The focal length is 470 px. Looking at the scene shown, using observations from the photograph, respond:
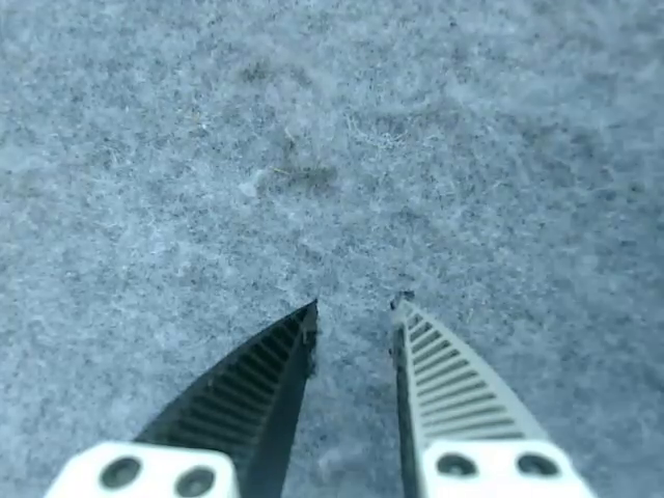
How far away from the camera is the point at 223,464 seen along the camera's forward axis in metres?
0.073

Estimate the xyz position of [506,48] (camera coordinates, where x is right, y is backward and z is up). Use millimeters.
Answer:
(47, -127, 54)

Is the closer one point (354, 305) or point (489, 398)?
point (489, 398)

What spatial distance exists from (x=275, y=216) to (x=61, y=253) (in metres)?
0.066

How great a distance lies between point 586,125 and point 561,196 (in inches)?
0.78

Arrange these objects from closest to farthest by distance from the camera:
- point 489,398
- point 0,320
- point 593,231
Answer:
point 489,398 < point 593,231 < point 0,320

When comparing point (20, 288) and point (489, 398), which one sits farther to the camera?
point (20, 288)

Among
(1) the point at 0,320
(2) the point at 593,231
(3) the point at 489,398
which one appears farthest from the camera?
(1) the point at 0,320

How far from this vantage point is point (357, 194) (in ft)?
0.428

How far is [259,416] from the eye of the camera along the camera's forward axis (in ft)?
0.305

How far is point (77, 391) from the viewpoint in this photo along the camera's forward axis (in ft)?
0.460

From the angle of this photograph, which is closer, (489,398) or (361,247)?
(489,398)

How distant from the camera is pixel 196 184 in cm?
13.6

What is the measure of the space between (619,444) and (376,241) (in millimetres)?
82

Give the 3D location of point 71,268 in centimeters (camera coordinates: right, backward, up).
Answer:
(-7.8, -14.1, -0.6)

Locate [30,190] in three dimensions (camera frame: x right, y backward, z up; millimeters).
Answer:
(-91, -143, 18)

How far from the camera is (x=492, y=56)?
12.7 cm

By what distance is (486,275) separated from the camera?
12.6 cm

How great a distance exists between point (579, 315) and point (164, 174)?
0.398 ft

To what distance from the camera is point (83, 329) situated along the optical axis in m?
0.140

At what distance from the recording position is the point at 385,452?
5.08 inches

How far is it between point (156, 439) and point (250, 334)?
5.3 cm

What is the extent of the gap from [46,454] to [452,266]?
0.434 ft
